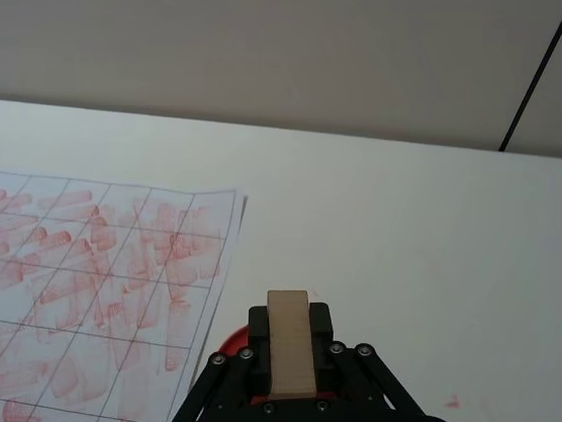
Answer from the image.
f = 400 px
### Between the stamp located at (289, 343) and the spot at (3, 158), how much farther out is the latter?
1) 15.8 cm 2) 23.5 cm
1) 15.8 cm

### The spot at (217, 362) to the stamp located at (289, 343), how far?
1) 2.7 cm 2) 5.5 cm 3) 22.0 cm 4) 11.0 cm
1) 2.7 cm

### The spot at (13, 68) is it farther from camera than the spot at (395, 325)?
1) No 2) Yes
2) Yes

